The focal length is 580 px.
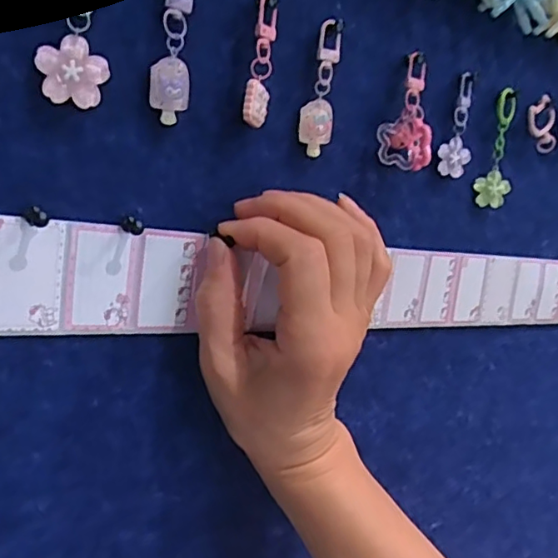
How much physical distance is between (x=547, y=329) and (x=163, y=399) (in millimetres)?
329

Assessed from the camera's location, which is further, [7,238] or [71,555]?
[71,555]

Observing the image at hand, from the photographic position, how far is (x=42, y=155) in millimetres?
247

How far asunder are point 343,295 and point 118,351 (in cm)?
11.2

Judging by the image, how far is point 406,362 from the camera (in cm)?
39.3

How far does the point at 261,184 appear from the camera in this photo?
12.12 inches

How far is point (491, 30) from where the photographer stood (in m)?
0.374

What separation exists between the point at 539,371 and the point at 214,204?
0.333m

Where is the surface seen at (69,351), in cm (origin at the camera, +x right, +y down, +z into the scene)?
(-9.7, 3.4, 26.8)

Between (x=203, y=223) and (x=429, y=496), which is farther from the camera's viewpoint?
(x=429, y=496)

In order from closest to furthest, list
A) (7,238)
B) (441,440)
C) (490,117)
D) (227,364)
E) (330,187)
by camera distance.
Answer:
(7,238)
(227,364)
(330,187)
(490,117)
(441,440)

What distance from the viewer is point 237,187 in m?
0.300

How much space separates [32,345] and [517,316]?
1.134 feet

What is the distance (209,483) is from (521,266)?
275 mm

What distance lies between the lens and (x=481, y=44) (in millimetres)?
375

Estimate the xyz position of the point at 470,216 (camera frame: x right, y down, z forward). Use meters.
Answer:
(0.133, -0.044, 0.404)

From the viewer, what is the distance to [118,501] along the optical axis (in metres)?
0.299

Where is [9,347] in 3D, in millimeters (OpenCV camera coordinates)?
(-118, 30, 254)

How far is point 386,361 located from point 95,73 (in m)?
0.247

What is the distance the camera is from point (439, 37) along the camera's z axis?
0.357m

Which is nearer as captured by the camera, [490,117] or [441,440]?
[490,117]

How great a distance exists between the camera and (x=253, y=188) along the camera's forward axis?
0.306 m

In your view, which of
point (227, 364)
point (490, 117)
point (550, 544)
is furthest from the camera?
point (550, 544)
